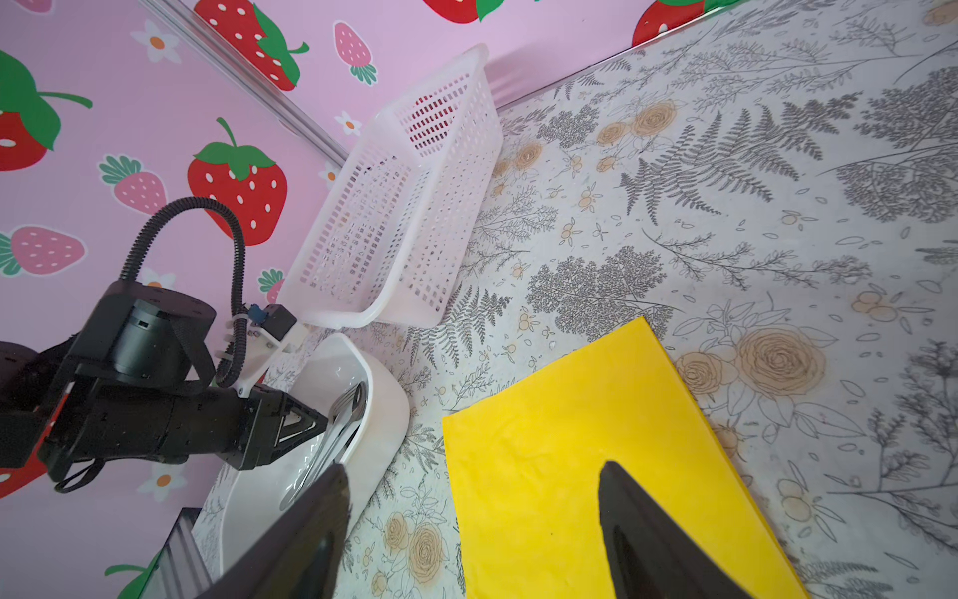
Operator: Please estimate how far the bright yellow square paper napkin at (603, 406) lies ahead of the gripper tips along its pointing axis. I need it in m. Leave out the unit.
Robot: 0.119
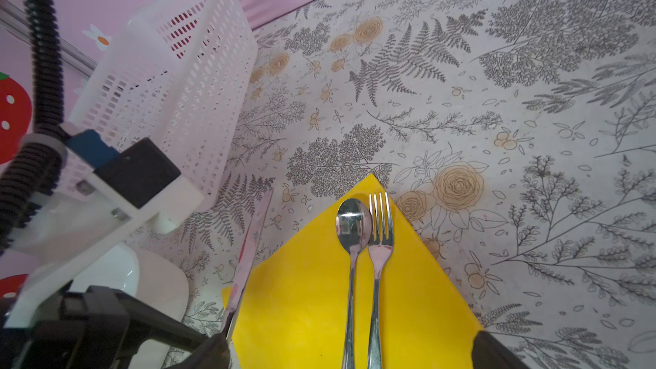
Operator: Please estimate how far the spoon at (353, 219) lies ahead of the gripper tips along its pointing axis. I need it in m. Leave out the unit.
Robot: 0.127
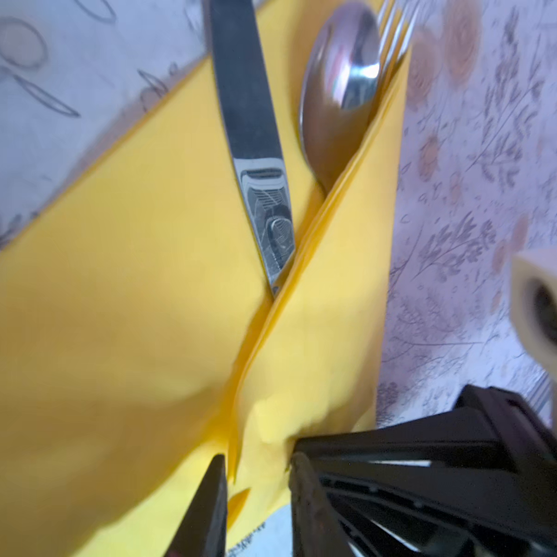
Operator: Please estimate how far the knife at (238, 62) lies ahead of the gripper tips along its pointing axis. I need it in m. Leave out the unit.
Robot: 0.042
